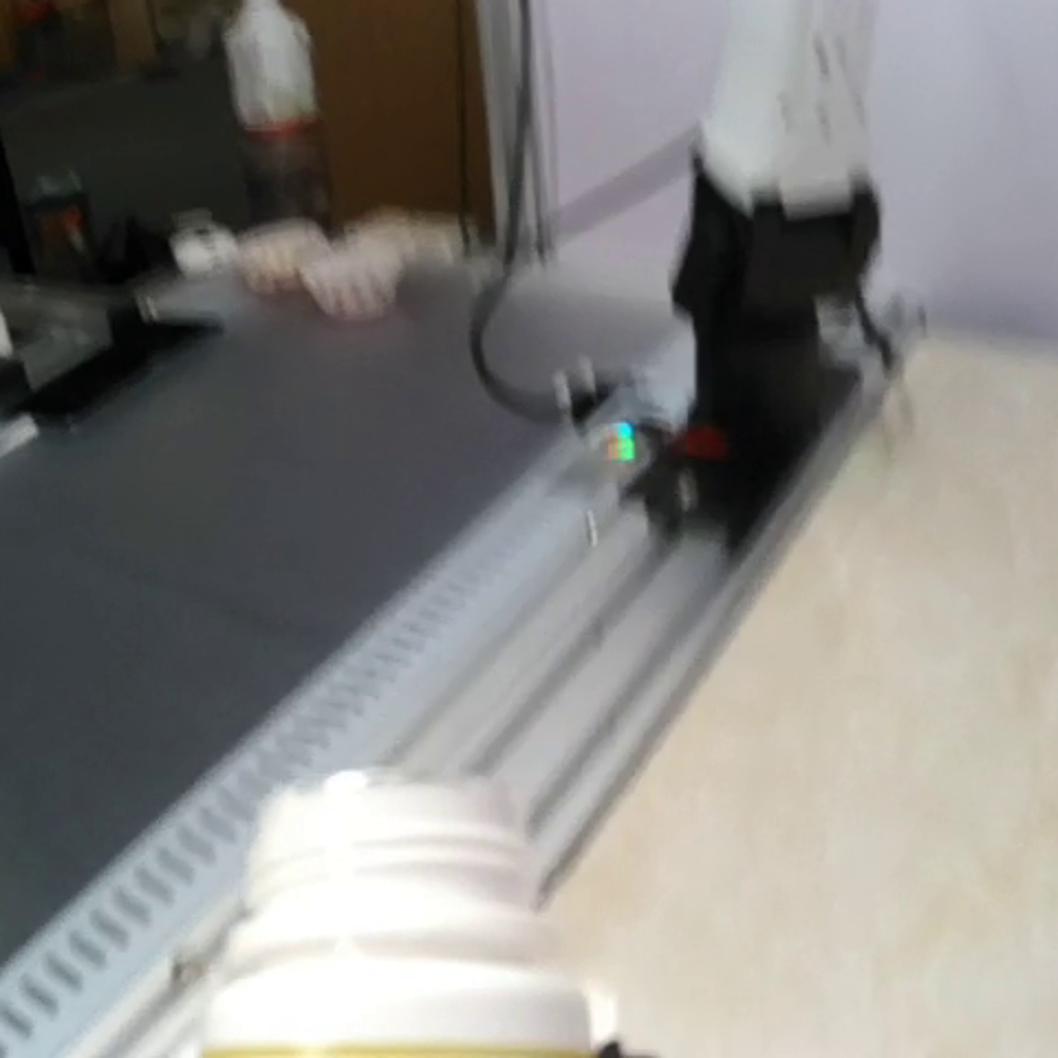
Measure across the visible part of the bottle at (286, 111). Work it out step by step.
Real span ~ 6.8 cm
Edge pixels: (239, 117), (317, 108)
Span in the image = sqrt((317 - 239)**2 + (117 - 108)**2) = 79 px
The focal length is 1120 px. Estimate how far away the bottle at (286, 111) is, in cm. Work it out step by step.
Distance = focal length * real span / span in the image = 1120 * 6.8 / 79 = 96.4 cm
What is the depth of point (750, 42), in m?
0.433
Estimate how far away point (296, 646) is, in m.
0.471
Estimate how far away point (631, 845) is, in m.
0.356
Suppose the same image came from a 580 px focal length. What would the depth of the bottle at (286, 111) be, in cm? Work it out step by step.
Distance = focal length * real span / span in the image = 580 * 6.8 / 79 = 49.9 cm
